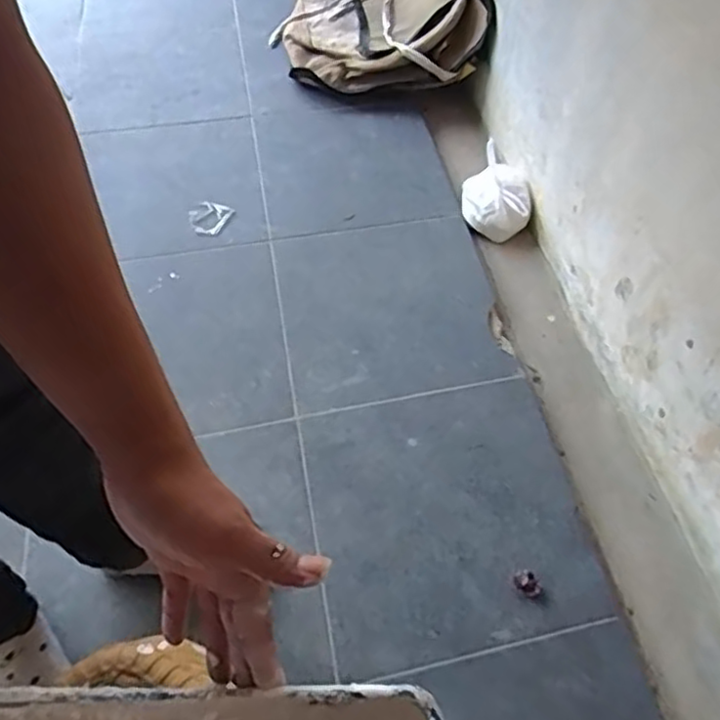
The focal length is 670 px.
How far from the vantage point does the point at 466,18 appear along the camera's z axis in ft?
4.408

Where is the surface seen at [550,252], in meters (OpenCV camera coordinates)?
(0.359, -0.203, 1.225)

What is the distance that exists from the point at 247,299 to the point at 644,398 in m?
0.687

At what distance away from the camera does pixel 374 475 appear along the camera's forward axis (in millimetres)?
1030

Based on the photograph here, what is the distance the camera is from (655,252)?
899 millimetres

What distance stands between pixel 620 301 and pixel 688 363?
0.179m

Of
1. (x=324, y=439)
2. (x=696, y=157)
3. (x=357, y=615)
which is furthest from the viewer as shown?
(x=324, y=439)

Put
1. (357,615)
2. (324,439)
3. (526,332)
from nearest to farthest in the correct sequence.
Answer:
(357,615) < (324,439) < (526,332)

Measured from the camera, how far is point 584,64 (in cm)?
101.8

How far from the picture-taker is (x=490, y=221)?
1.268 meters

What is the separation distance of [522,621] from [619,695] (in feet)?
0.465

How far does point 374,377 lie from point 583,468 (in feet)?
1.186

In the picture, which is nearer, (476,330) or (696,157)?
(696,157)

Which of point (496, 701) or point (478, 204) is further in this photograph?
point (478, 204)

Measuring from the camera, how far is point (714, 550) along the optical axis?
2.991ft

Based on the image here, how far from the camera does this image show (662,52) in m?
0.850

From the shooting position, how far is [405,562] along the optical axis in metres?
0.964

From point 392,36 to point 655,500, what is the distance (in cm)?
115.9

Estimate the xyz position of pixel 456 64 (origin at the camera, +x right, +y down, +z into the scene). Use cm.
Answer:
(21.1, -64.6, 140.3)

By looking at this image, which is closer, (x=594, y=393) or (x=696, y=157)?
(x=696, y=157)

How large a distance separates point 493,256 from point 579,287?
0.192 m

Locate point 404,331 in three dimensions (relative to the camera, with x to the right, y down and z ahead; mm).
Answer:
(78, -50, 1147)

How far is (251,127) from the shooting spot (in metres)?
1.441
